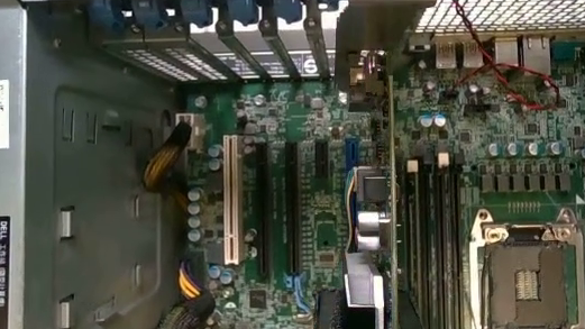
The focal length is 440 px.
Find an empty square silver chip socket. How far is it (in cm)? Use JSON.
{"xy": [527, 281], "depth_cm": 29.5}
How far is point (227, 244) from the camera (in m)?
0.292
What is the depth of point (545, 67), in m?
0.275
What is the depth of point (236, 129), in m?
0.311
